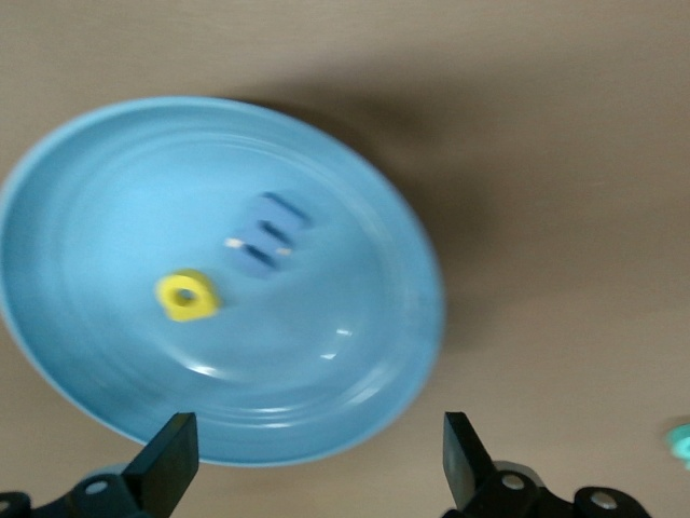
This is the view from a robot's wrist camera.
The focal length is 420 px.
The depth of point (668, 485) is 280 mm.
Seen from the camera, of point (522, 311) and point (436, 112) the further one is point (522, 311).
In the depth comparison of point (516, 317) and point (449, 123), the closer one is point (449, 123).
